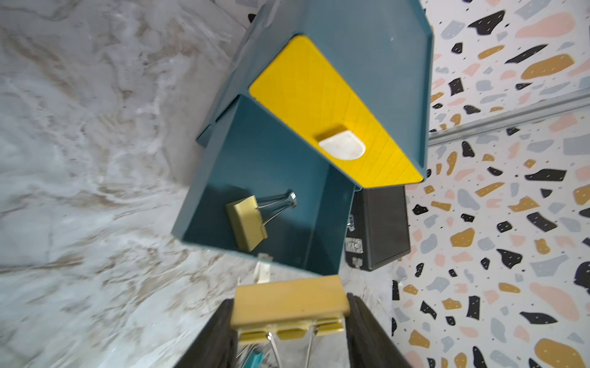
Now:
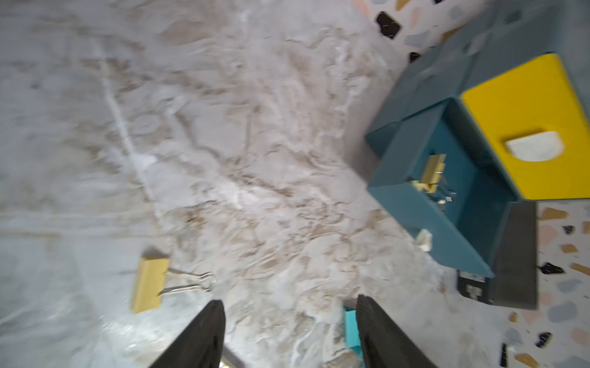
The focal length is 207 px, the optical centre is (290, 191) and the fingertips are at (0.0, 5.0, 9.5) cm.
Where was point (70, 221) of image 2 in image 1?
out of view
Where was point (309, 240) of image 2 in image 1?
[135, 307]
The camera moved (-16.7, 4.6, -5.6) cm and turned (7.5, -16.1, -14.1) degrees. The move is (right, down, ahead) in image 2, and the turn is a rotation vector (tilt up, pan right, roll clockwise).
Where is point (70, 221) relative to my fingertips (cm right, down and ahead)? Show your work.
In image 1: out of view, so can't triangulate
Depth ~ 20.9 cm
Right of the camera ~ -22.3 cm
Down from the camera ~ 2.9 cm
Offset = (right, down, depth) - fingertips = (-22.3, 2.9, 20.9) - (0.0, 5.0, 9.5) = (-22.3, -2.1, 11.4) cm
Between the fingers? no
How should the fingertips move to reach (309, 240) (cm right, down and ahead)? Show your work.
In image 1: (135, 307)
Lens distortion: small
With the camera's turn undone = (135, 307) rotated by (-7.5, 16.1, 14.1) degrees = (182, 290)
Disparity in x = 182 - 309 = -127 px
Pixels from centre = 182 - 290 = -108 px
Depth = (focal length * move right - pixels from centre * move ahead) / disparity = (207 * (-16.7) - (-108) * (-5.6)) / (-127) = (-3456.9 - 604.8) / (-127) = -4061.7 / (-127) = 32.0 cm
Right of the camera ~ 2.8 cm
Down from the camera ~ 7.2 cm
Offset = (right, down, depth) - fingertips = (2.8, 7.2, 32.0) - (0.0, 5.0, 9.5) = (2.8, 2.2, 22.5) cm
Between the fingers? no
